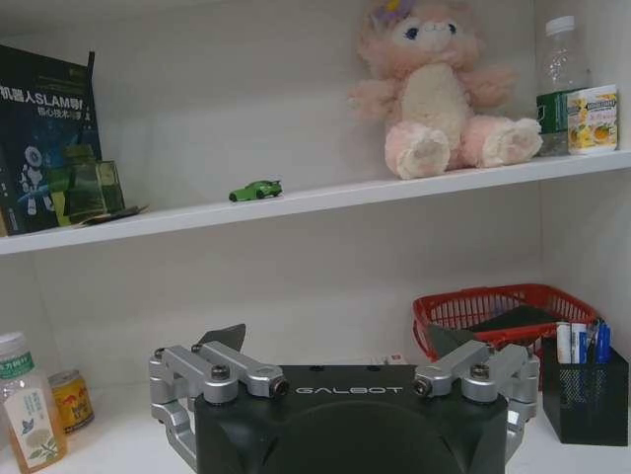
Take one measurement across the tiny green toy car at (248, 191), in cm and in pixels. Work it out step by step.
Physical size ≈ 7.9 cm
Edge pixels: (228, 195), (281, 186)
Size in the image = √((281 - 228)² + (195 - 186)²) = 54 px
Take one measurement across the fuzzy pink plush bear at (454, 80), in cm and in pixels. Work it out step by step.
Physical size ≈ 23.4 cm
Edge pixels: (350, 95), (512, 72)
Size in the image = √((512 - 350)² + (95 - 72)²) = 164 px
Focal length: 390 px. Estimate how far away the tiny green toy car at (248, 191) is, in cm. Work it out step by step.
Distance = focal length × physical size / size in the image = 390 × 7.9 / 54 = 57.1 cm
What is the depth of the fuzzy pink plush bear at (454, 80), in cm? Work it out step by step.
Distance = focal length × physical size / size in the image = 390 × 23.4 / 164 = 55.6 cm
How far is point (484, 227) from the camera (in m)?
0.703
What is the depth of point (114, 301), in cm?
75.6
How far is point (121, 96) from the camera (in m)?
0.680
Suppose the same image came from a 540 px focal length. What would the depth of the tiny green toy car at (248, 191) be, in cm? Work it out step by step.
Distance = focal length × physical size / size in the image = 540 × 7.9 / 54 = 79.0 cm
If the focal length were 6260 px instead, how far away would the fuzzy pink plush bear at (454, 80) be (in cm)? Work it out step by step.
Distance = focal length × physical size / size in the image = 6260 × 23.4 / 164 = 893.2 cm
